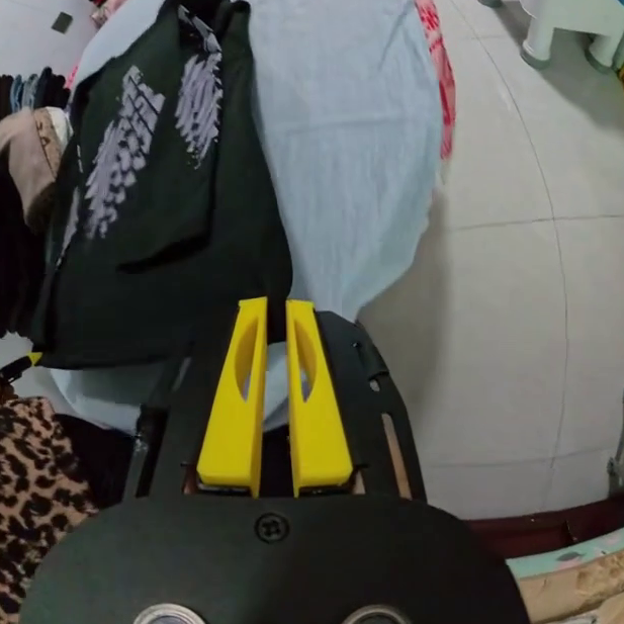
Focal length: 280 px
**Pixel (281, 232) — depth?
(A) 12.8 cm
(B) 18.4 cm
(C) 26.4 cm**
(C) 26.4 cm

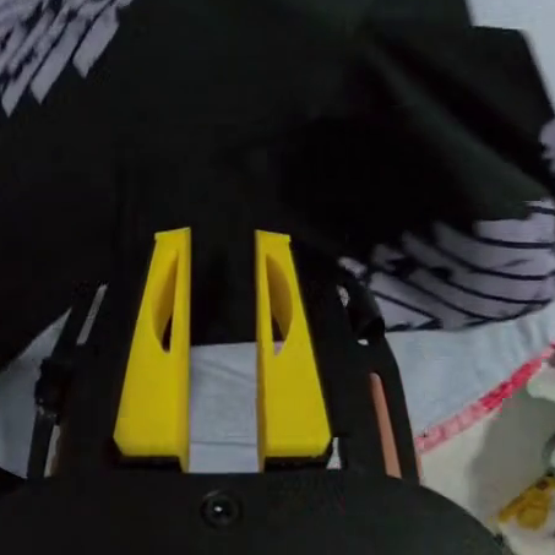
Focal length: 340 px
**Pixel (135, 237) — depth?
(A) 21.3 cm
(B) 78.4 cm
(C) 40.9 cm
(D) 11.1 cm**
(A) 21.3 cm

